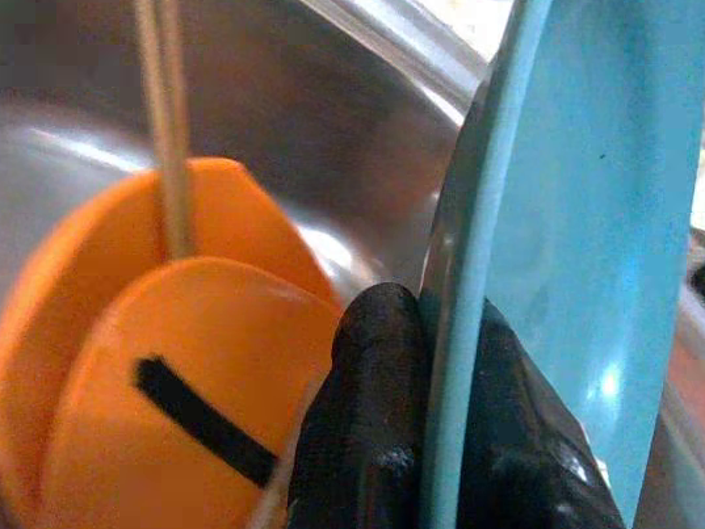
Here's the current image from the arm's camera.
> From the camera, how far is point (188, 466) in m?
0.218 m.
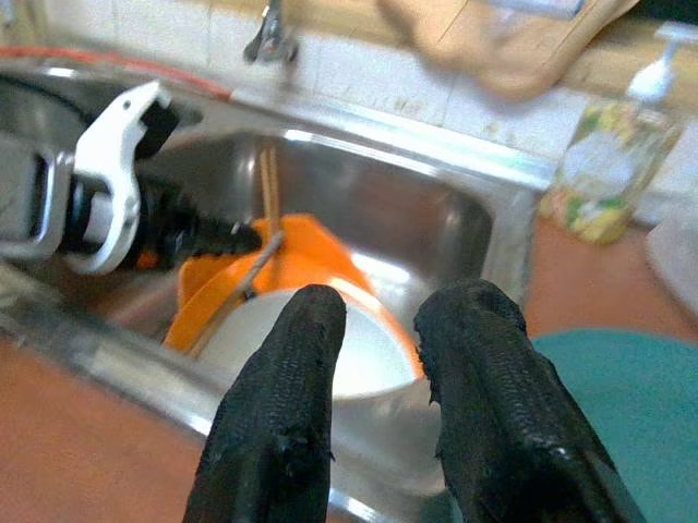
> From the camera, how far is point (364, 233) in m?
0.564 m.
